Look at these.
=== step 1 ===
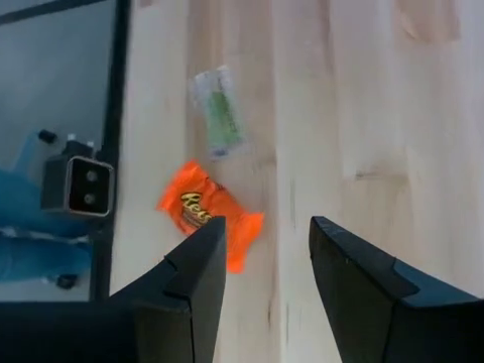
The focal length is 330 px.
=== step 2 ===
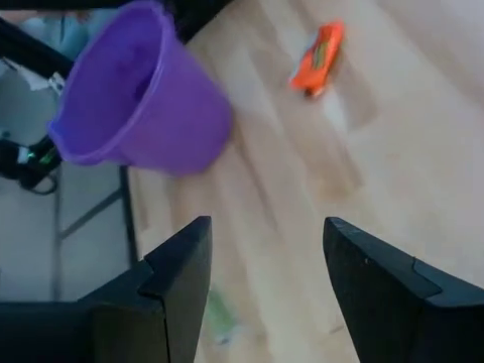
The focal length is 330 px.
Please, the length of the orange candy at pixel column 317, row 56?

7.9 centimeters

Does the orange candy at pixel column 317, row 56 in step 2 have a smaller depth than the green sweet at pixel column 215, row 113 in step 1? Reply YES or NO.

NO

